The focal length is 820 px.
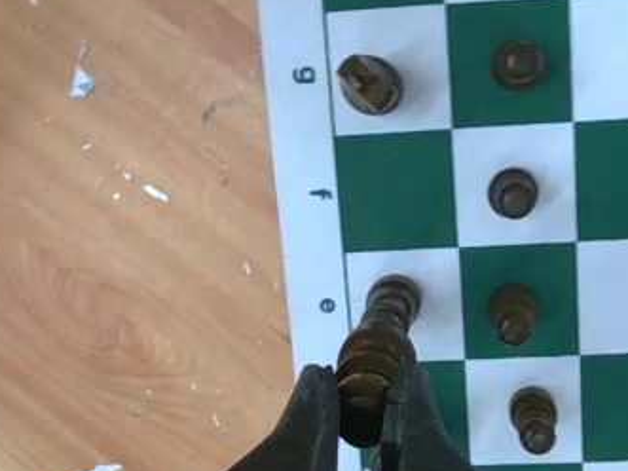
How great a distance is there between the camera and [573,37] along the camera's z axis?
0.242 m

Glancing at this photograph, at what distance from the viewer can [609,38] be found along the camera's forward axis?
9.43 inches

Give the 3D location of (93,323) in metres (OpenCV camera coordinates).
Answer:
(-0.074, 0.030, 0.287)

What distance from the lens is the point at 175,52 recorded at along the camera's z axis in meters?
0.267

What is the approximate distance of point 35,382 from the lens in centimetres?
29.4

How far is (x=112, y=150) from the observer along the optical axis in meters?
0.276

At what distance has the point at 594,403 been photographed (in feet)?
0.844

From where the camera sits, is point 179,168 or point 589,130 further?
point 179,168

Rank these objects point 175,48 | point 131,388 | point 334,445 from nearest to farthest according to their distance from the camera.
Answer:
point 334,445, point 175,48, point 131,388

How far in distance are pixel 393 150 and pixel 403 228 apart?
25 mm

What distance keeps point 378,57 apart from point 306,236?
0.208ft

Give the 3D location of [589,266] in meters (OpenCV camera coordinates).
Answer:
(0.087, 0.010, 0.251)

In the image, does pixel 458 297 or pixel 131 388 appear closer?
pixel 458 297

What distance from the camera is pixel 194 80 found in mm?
267

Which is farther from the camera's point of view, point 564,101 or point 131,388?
point 131,388

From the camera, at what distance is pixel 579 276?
0.252 metres

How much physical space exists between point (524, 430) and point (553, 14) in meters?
0.130

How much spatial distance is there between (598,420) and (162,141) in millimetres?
169

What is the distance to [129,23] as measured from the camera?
0.268 m

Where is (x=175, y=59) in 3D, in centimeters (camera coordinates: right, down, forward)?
(-4.3, -5.5, 26.7)

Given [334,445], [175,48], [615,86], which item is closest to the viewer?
[334,445]

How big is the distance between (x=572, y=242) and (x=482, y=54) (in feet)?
0.212
